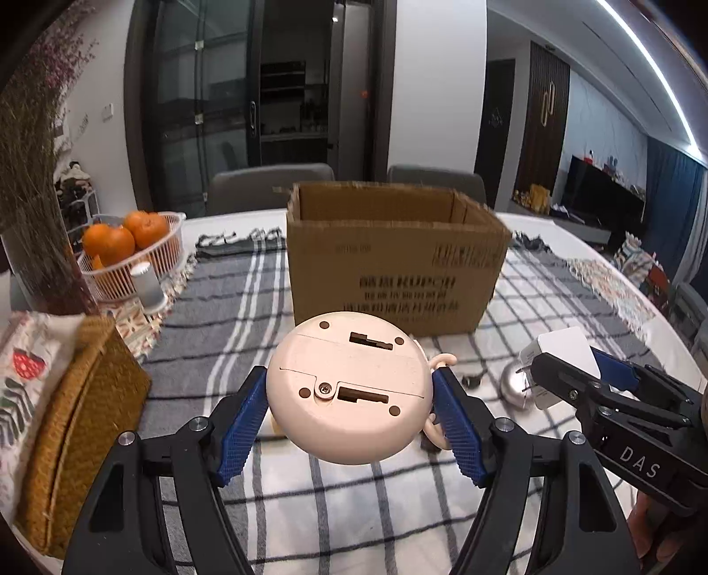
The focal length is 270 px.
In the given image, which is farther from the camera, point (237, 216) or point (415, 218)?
point (237, 216)

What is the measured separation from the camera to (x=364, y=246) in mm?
236

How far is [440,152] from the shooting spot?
1403 millimetres

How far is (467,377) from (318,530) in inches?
8.65

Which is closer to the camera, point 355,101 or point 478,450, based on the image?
point 478,450

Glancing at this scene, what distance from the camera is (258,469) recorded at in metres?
0.195

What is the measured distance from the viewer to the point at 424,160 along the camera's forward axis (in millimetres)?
1427

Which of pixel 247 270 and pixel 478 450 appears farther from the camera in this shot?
pixel 247 270

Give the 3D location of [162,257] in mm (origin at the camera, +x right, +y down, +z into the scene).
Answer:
(-335, -77, 397)

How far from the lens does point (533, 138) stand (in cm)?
199.5

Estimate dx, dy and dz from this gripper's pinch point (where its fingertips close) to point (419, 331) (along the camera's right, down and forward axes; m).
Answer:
(0.083, 0.002, 0.187)

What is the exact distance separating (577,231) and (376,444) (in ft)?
11.741

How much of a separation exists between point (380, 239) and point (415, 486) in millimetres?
219

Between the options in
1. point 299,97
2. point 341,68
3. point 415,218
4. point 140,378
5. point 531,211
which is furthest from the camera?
point 299,97

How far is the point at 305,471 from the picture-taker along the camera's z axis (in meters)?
0.199

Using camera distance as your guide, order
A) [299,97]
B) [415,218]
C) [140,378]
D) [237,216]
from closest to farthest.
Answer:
[140,378]
[415,218]
[237,216]
[299,97]

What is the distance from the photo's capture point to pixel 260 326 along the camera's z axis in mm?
339

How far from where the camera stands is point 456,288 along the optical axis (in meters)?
0.277

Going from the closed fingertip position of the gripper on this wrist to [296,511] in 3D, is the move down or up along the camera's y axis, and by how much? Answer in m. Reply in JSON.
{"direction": "down", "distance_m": 0.136}

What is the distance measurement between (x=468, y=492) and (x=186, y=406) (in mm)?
290

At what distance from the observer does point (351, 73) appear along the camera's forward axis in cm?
122.6

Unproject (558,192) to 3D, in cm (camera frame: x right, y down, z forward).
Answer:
(250.9, -131.5, 238.9)

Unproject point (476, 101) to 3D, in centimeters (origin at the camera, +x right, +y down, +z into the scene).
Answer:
(77.0, -121.9, 119.9)

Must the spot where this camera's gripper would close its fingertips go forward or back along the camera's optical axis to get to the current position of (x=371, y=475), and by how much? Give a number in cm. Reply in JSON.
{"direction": "forward", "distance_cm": 6.8}

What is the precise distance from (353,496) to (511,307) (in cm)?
36.5

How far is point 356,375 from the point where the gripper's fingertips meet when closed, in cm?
3.0

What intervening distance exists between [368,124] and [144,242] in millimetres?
1503
